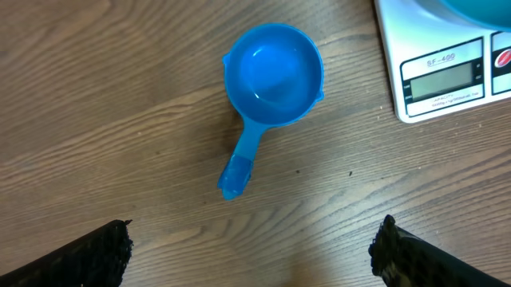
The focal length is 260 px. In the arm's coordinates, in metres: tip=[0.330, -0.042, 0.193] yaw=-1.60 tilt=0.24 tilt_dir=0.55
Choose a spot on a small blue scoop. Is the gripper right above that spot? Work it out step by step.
Small blue scoop: at (272, 62)
Going straight down, the gripper lands at: (279, 130)
Gap right in the image ≈ -0.009 m
Gap up in the image ≈ 0.071 m
Image right, in the arm's axes = (cos(yaw), sin(yaw)) = (cos(-1.60), sin(-1.60)) = (-0.029, -1.000)
Image up, in the arm's axes = (-sin(yaw), cos(yaw)) = (1.000, -0.029)
Move = gap right × image right + gap up × image up = -0.009 × (-0.029, -1.000) + 0.071 × (1.000, -0.029) = (0.071, 0.007) m
Goal = tip + move = (0.330, -0.042) + (0.071, 0.007) = (0.401, -0.035) m
Length of the move = √(0.071² + 0.007²) = 0.071 m
Lined up (within 0.02 m)? 0.071 ≥ 0.02, so no
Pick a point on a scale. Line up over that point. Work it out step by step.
Scale: at (449, 57)
Going straight down, the gripper lands at: (279, 130)
Gap right in the image ≈ 0.149 m
Gap up in the image ≈ 0.077 m
Image right, in the arm's axes = (cos(yaw), sin(yaw)) = (cos(-1.60), sin(-1.60)) = (-0.029, -1.000)
Image up, in the arm's axes = (-sin(yaw), cos(yaw)) = (1.000, -0.029)
Move = gap right × image right + gap up × image up = 0.149 × (-0.029, -1.000) + 0.077 × (1.000, -0.029) = (0.073, -0.151) m
Goal = tip + move = (0.330, -0.042) + (0.073, -0.151) = (0.403, -0.193) m
Length of the move = √(0.073² + (-0.151)²) = 0.168 m
Already lined up (within 0.02 m)? 0.168 ≥ 0.02, so no
